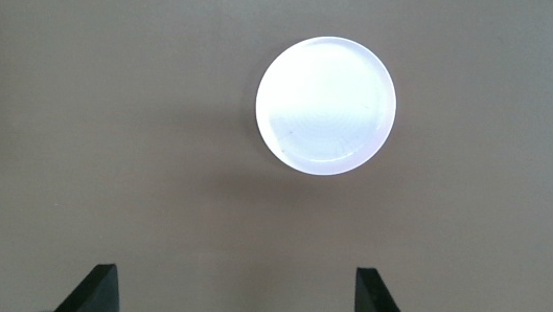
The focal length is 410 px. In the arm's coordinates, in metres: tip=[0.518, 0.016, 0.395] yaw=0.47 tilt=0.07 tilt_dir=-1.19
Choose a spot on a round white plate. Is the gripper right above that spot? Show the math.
Round white plate: at (325, 102)
Going straight down, the gripper lands at: (258, 120)
Gap right in the picture ≈ 0.091 m
Gap up in the picture ≈ 0.022 m
Picture right, in the arm's axes = (cos(yaw), sin(yaw)) = (cos(0.47), sin(0.47)) = (0.892, 0.453)
Picture up, in the arm's axes = (-sin(yaw), cos(yaw)) = (-0.453, 0.892)
Move = gap right × picture right + gap up × picture up = 0.091 × (0.892, 0.453) + 0.022 × (-0.453, 0.892) = (0.071, 0.061) m
Goal = tip + move = (0.518, 0.016) + (0.071, 0.061) = (0.589, 0.077) m
Distance to move = √(0.071² + 0.061²) = 0.094 m
Lined up (within 0.02 m)? 0.094 ≥ 0.02, so no
